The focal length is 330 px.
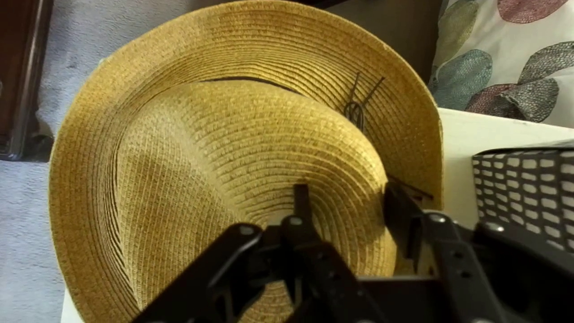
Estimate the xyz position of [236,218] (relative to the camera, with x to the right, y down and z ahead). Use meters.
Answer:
(-0.028, 0.029, 0.174)

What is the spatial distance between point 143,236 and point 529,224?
0.246 metres

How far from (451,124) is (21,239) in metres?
1.227

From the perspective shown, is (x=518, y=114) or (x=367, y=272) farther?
(x=518, y=114)

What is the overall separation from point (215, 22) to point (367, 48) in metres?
0.122

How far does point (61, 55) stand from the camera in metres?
1.001

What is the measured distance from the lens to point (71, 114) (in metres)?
0.252

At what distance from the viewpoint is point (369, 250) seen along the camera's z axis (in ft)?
0.528

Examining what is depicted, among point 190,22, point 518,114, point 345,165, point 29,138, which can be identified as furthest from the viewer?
point 29,138

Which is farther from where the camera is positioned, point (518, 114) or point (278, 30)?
point (518, 114)

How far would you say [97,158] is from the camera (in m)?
0.271

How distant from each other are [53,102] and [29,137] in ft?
0.475

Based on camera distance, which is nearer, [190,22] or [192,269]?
[192,269]

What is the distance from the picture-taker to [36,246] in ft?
3.285

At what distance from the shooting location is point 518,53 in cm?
58.0

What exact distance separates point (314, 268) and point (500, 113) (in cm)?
62.2

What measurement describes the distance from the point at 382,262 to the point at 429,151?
0.105 metres

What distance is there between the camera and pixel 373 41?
0.255m

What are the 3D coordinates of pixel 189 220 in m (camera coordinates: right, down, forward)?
(-0.061, 0.034, 0.199)

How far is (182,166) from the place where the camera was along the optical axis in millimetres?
188

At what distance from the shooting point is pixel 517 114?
0.561 metres

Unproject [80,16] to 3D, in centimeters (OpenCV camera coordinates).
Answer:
(-63.2, -44.5, 99.8)

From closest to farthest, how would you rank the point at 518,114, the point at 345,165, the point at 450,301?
the point at 450,301 < the point at 345,165 < the point at 518,114
